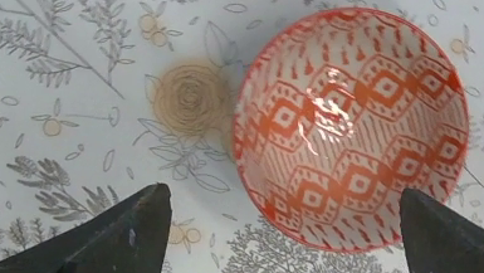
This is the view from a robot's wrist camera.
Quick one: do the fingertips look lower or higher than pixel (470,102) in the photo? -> lower
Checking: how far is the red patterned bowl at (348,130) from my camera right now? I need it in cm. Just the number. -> 28.1
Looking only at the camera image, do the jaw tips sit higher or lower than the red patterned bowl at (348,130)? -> lower
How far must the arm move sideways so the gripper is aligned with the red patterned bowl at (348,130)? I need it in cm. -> right 3.5
